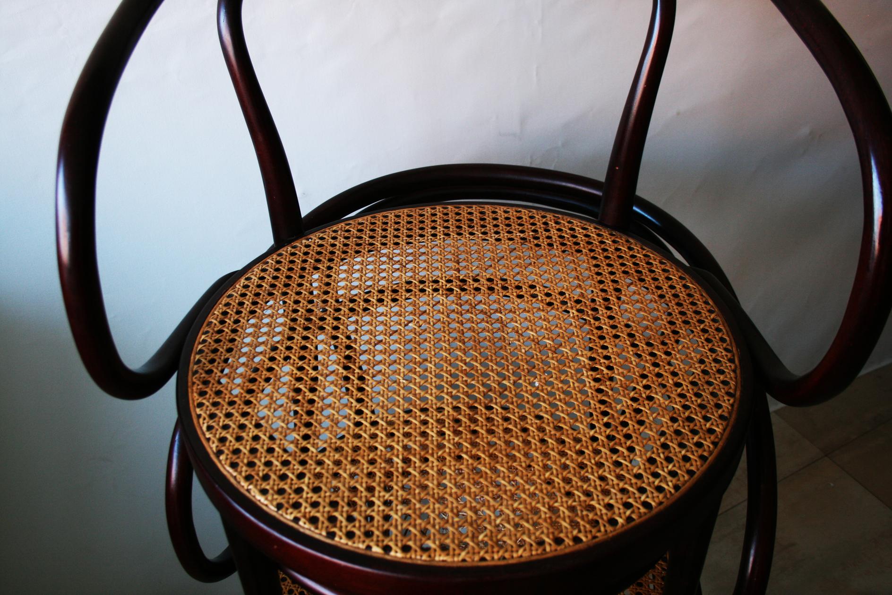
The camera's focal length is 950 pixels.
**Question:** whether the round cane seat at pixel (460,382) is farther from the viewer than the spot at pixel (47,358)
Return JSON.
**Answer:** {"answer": false}

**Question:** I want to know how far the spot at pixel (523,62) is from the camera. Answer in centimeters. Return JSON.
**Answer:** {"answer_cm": 102.2}

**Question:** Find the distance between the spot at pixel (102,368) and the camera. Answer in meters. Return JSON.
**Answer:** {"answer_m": 0.633}

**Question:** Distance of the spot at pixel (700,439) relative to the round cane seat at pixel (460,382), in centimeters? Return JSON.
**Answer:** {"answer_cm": 17.3}

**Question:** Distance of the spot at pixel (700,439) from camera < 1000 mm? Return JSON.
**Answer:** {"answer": true}

